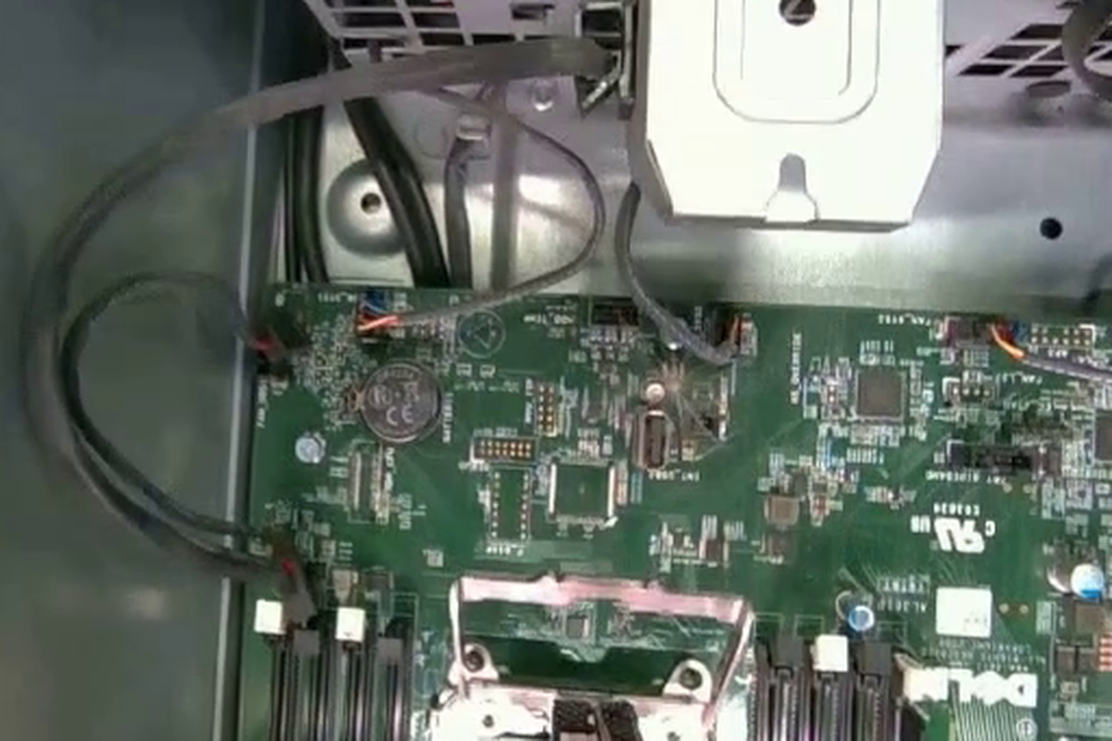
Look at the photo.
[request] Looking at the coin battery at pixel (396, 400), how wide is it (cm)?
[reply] 2.2cm
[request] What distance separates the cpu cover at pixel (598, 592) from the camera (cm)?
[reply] 22.2cm from the camera.
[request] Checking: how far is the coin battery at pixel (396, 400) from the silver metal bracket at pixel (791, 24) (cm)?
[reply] Straight line: 12.9cm.
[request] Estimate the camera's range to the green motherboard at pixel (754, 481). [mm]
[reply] I'd estimate 220mm.
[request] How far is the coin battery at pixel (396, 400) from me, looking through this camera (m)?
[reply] I'd estimate 0.223m.
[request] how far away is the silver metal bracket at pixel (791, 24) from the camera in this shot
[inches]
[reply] That's 5.7in.
